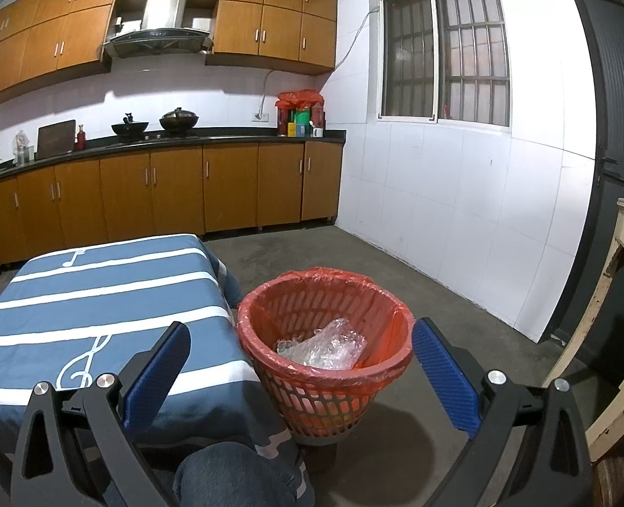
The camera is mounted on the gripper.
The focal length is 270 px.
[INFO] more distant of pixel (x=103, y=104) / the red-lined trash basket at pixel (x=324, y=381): pixel (x=103, y=104)
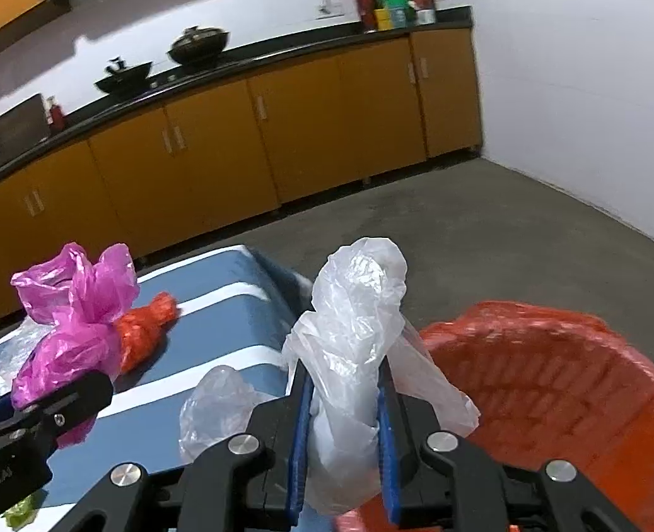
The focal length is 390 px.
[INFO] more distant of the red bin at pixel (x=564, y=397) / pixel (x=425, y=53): pixel (x=425, y=53)
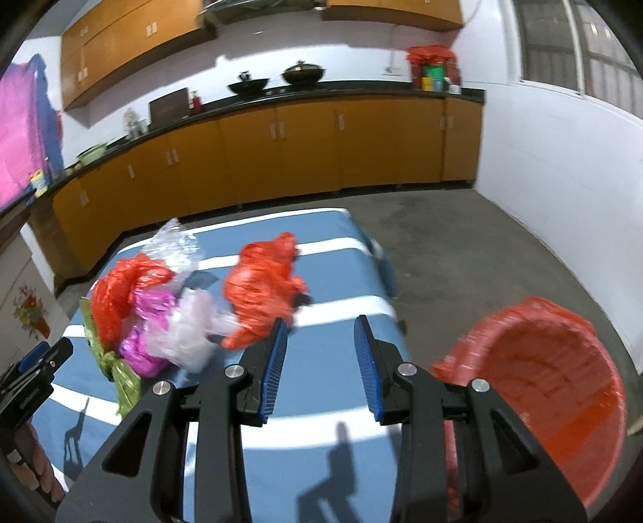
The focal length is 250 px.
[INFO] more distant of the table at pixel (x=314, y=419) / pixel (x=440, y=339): pixel (x=440, y=339)
